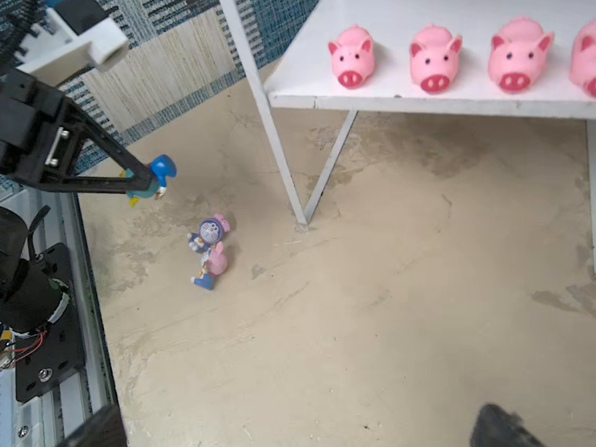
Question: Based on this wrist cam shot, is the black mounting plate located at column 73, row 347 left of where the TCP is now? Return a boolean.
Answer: True

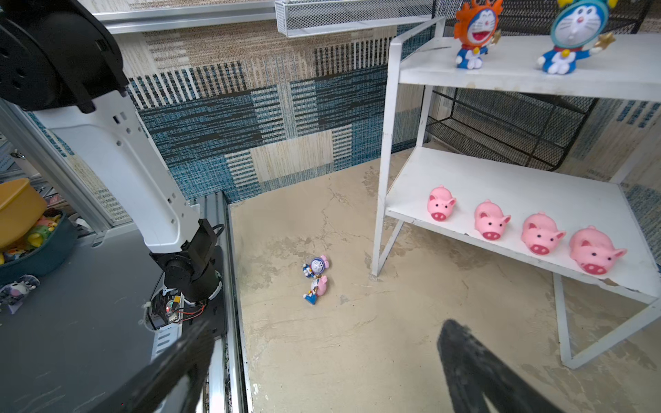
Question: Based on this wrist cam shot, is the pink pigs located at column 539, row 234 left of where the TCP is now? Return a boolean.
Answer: False

